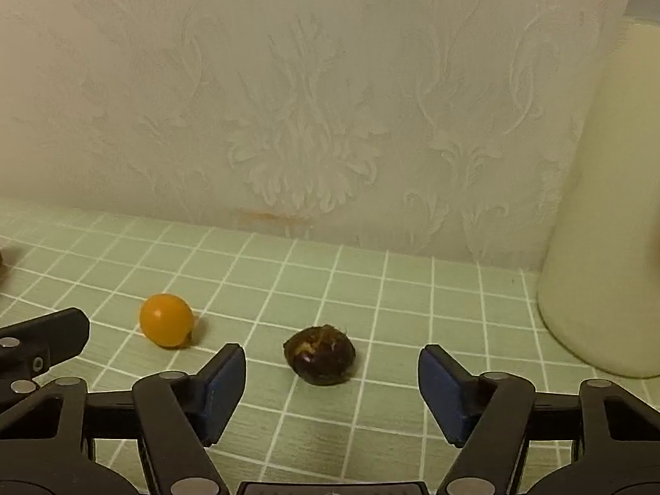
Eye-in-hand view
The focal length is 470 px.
I'm curious how wide the dark brown fruit is. Tell me briefly. Answer: Maybe 37mm.
Tell me the distance from the viewpoint to the dark brown fruit. Tell me briefly. Answer: Around 253mm.
